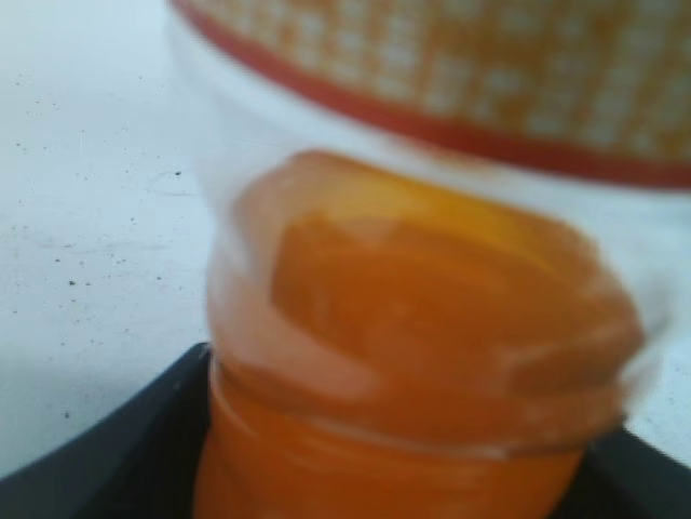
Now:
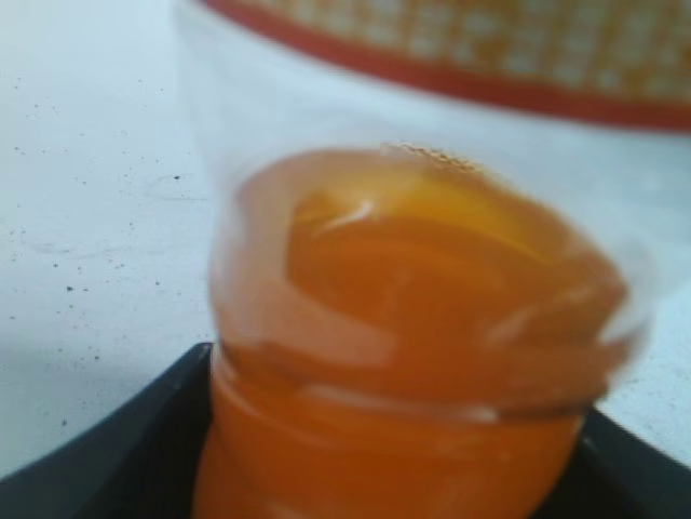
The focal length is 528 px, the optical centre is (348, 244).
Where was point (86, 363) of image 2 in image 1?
[89, 357]
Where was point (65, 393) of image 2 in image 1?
[67, 386]
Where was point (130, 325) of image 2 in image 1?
[132, 320]
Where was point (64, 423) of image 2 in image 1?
[67, 415]
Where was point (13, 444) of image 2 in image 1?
[16, 437]
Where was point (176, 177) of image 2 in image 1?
[177, 173]
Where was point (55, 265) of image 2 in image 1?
[57, 260]
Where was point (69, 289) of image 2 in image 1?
[71, 283]
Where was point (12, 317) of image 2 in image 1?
[14, 311]
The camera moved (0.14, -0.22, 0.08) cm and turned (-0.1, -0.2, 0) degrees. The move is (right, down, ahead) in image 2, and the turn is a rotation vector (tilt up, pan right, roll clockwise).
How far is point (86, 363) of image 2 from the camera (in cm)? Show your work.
Same point in image 1: (89, 357)
Lens distortion: small
Corrected for the turn = (89, 357) rotated by (0.1, 0.2, 0) degrees = (91, 356)
Parallax in y = 356 - 363 = -7 px, too small to triangulate
Depth: about 17.9 cm
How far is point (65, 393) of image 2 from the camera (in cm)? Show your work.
Same point in image 1: (67, 386)
Lens distortion: small
Corrected for the turn = (67, 386) rotated by (0.1, 0.2, 0) degrees = (69, 385)
Parallax in y = 385 - 393 = -8 px, too small to triangulate
Depth: about 17.0 cm
